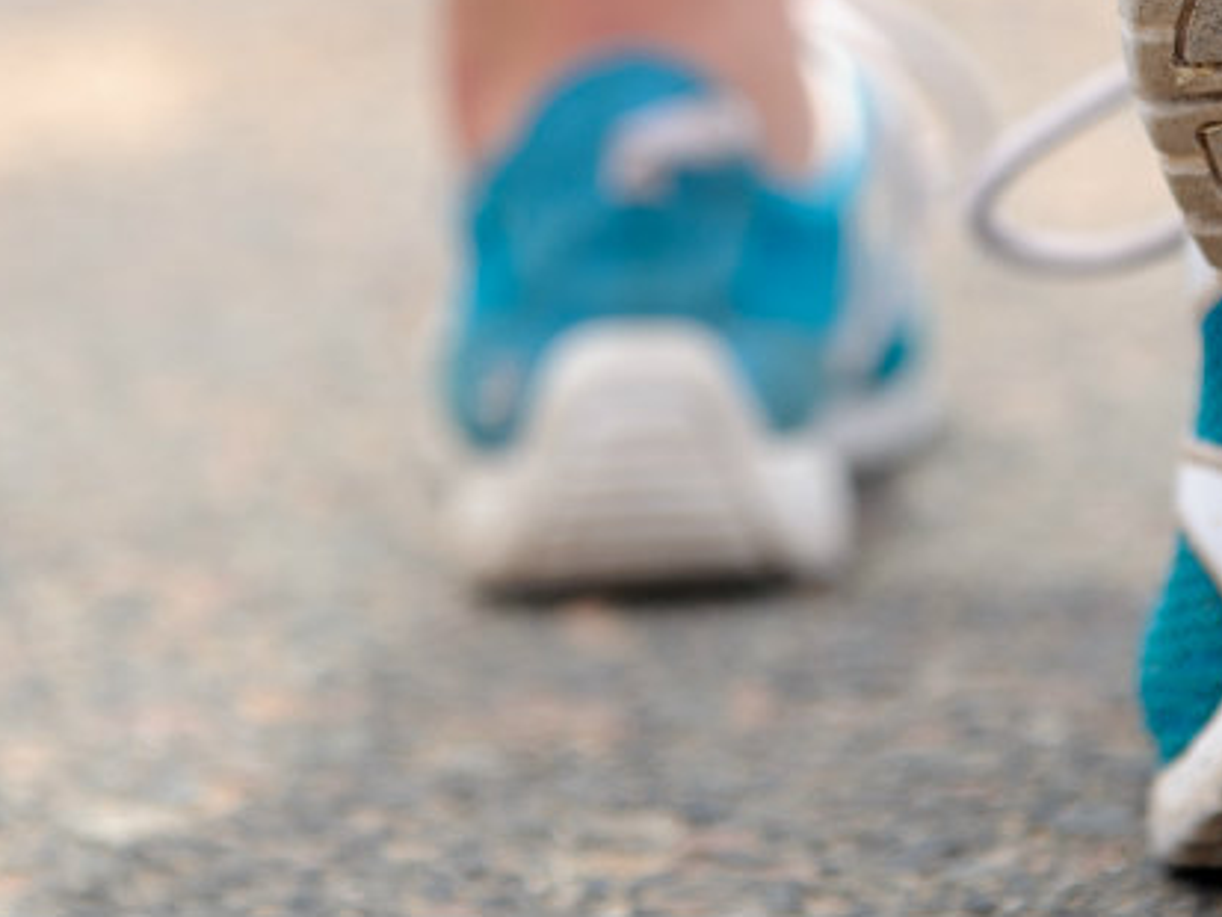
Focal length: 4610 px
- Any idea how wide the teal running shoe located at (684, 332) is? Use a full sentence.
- The teal running shoe located at (684, 332) is roughly 9.7 cm across.
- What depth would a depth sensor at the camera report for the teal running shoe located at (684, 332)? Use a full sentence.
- The teal running shoe located at (684, 332) lies at roughly 89.3 cm from the camera.
